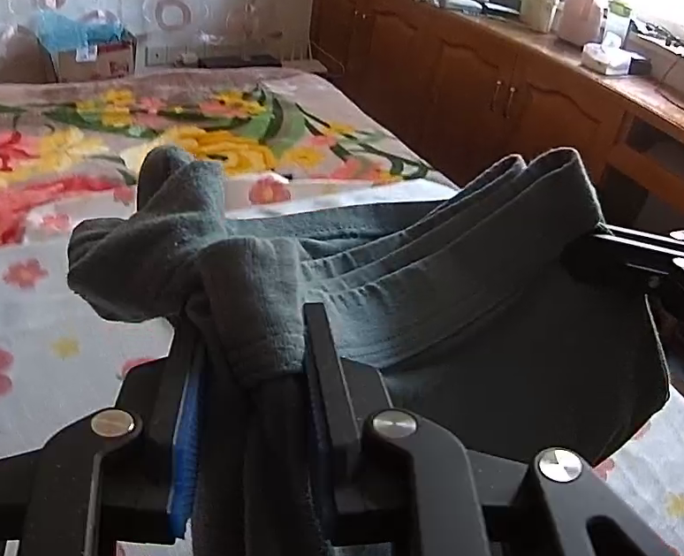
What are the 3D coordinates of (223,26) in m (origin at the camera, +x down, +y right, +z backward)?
(-1.001, -0.459, -1.989)

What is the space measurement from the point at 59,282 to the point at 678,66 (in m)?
1.747

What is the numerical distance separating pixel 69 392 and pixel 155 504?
27.8cm

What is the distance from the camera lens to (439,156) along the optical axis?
6.108ft

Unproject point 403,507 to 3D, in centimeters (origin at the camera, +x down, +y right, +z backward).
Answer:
(3.2, 0.9, -7.2)

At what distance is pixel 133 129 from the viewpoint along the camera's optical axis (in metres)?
1.135

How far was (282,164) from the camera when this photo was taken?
1135 millimetres

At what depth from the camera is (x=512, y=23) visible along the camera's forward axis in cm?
167.0

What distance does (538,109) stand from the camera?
1.486 meters

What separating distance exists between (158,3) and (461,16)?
44.54 inches

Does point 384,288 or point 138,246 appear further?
point 384,288

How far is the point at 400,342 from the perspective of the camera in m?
0.158

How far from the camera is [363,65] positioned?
80.62 inches

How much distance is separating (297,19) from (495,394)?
231.2cm

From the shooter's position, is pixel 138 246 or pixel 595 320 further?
pixel 595 320

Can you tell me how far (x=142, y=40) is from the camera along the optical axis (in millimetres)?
1856

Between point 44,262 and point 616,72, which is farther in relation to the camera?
point 616,72
